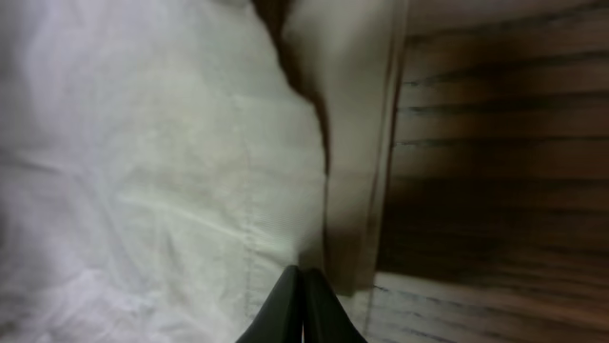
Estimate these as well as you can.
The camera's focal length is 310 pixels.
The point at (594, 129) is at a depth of 0.066 m.
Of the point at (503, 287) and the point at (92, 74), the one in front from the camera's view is the point at (503, 287).
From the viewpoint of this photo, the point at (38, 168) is 0.151 m away.
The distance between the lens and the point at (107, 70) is 0.117 m.
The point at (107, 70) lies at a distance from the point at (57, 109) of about 0.039 m.
